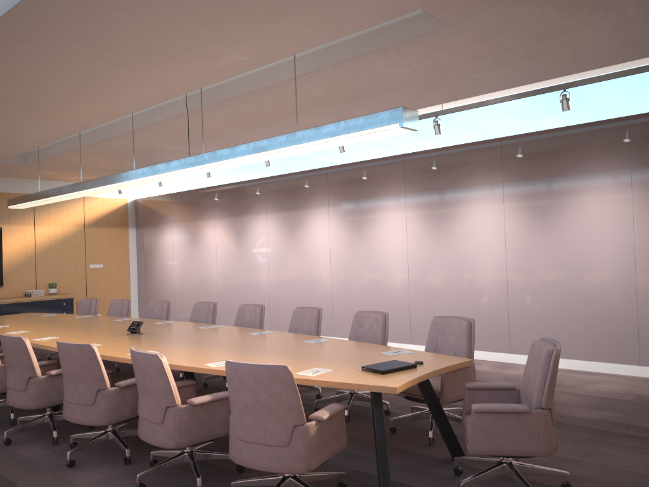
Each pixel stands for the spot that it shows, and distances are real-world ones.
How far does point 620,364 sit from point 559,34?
4311 millimetres

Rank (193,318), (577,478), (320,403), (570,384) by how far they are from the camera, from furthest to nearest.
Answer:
(193,318) → (570,384) → (320,403) → (577,478)

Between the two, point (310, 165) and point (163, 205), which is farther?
point (163, 205)

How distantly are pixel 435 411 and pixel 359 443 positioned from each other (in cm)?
82

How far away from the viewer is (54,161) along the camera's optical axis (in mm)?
8485

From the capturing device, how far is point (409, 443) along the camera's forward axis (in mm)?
4559

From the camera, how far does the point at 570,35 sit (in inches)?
162

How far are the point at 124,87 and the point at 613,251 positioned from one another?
18.6 ft

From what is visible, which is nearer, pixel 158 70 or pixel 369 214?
pixel 158 70

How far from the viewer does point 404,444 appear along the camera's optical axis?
4547 millimetres

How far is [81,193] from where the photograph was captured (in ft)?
22.5

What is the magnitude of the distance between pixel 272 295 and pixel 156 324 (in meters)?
3.70

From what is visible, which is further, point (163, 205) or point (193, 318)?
point (163, 205)

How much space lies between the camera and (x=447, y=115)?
848cm

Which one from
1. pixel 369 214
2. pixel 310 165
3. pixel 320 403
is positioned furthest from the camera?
pixel 310 165

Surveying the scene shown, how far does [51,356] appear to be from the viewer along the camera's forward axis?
9459mm

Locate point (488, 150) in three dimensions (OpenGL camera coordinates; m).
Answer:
(2.25, 1.28, -7.72)

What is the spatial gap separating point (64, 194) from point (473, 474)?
230 inches

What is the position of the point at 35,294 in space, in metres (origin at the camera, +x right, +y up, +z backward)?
(-5.84, -1.03, -11.37)

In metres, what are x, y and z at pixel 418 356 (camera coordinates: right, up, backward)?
(0.72, -0.87, -4.33)

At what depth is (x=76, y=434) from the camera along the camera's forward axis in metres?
4.67

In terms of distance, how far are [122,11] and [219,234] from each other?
8290 mm

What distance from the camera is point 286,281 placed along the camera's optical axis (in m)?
10.3
